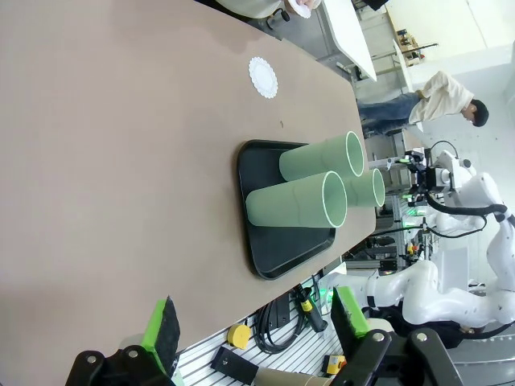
Operator: 4.3 cm wide hole, the pale mint-green plastic tumbler at (311, 201) pass or not
Yes or no?
Robot: no
Operator: Which object, the pale mint-green plastic tumbler at (311, 201) or the tray, has more distance to the camera?
Robot: the tray
Operator: How long does the pale mint-green plastic tumbler at (311, 201) measure from end to end?
Robot: about 16.9 cm
